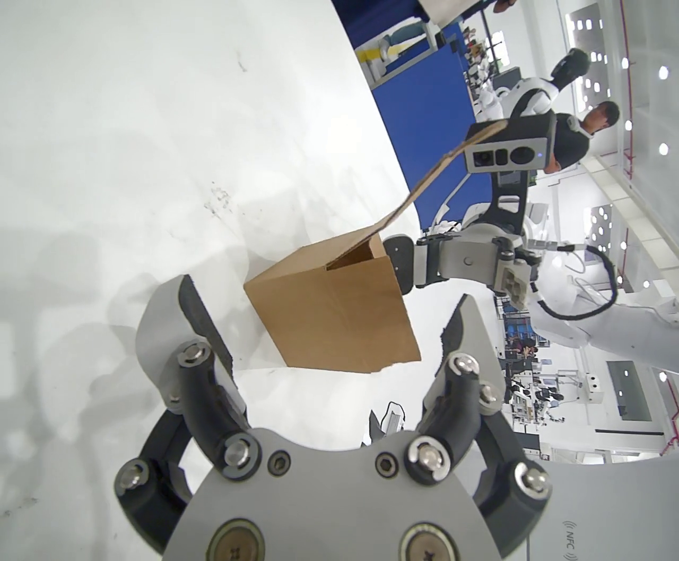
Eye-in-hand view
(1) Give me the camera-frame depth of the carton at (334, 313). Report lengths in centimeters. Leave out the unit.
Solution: 16.7
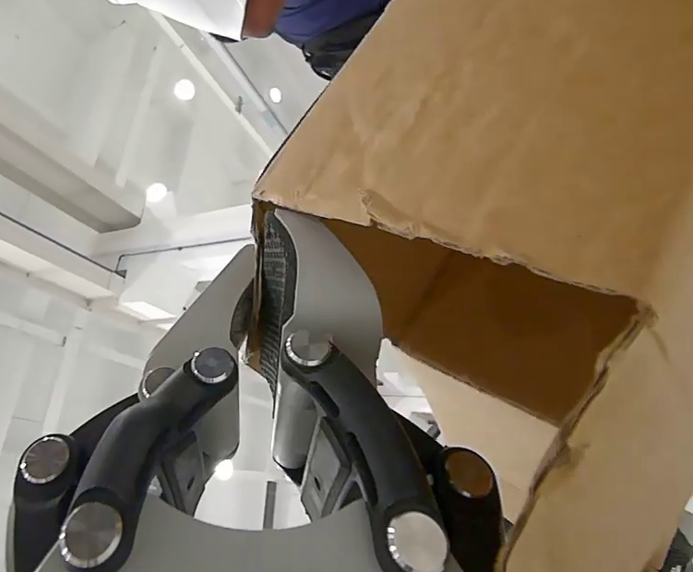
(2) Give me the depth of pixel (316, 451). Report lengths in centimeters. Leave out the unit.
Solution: 8.8
